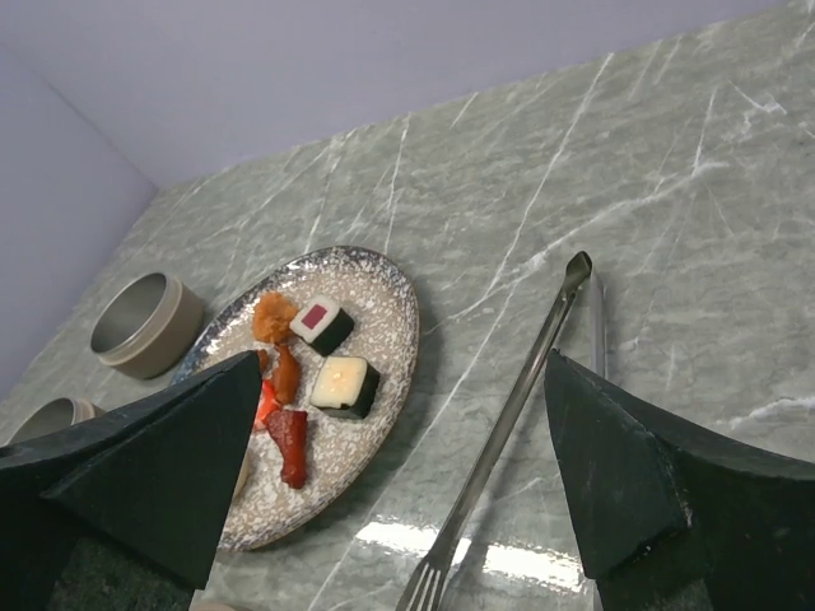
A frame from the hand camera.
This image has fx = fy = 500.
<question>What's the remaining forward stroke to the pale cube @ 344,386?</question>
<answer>Around 10.2 centimeters to go.</answer>
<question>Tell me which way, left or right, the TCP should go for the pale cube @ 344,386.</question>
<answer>Should be left.</answer>
